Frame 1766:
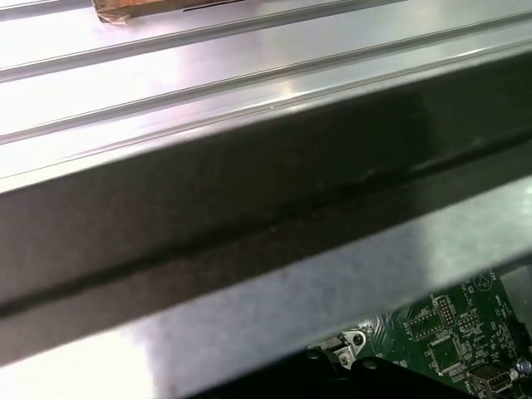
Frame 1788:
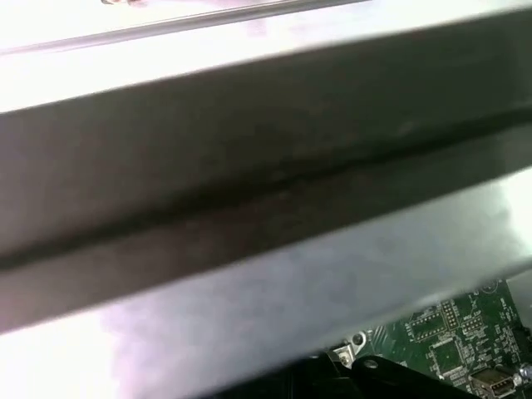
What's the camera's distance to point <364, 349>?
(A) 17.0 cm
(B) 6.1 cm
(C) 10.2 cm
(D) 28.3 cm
A

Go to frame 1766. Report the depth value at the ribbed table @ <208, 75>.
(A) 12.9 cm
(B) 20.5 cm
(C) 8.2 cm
B

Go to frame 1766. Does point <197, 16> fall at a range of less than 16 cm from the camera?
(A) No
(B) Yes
A

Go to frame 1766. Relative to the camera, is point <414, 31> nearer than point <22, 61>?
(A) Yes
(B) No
B

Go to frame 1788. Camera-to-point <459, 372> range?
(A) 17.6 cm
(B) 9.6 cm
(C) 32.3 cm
A

